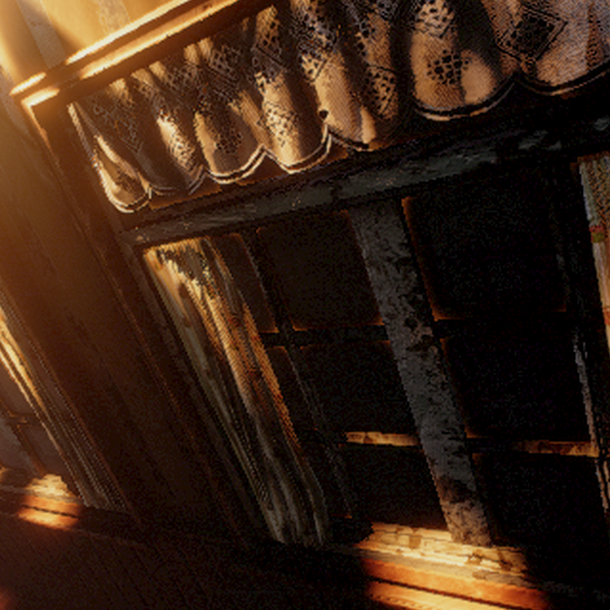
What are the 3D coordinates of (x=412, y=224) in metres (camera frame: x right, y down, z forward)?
(0.21, -0.17, 1.38)

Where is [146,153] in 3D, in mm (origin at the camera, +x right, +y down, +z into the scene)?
(-380, -350, 1403)

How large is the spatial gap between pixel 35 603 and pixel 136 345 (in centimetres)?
255

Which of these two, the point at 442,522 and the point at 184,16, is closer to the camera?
the point at 184,16

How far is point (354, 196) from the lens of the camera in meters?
1.27

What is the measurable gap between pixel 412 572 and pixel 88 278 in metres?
1.28

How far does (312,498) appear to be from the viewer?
1.83 meters

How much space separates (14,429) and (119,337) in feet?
3.61

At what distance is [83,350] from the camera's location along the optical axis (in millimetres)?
2021

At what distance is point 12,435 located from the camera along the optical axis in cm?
260

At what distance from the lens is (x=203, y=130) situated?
1.31 metres

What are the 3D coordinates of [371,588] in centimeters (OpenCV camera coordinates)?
(18, 83, 181)

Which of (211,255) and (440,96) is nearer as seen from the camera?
(440,96)

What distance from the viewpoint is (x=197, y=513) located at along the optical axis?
2.23m

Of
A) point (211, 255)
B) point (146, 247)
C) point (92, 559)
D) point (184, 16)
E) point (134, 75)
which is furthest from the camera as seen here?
point (92, 559)

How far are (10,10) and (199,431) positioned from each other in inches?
49.3

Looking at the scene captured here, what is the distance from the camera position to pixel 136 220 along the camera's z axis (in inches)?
63.4

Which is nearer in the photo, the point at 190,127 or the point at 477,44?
the point at 477,44

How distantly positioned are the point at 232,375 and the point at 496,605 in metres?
0.91

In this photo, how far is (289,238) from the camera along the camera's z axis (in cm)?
1149

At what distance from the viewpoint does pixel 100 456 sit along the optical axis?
2160mm

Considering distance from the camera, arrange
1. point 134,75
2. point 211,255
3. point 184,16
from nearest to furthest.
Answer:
point 184,16, point 134,75, point 211,255

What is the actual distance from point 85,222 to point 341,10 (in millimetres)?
852
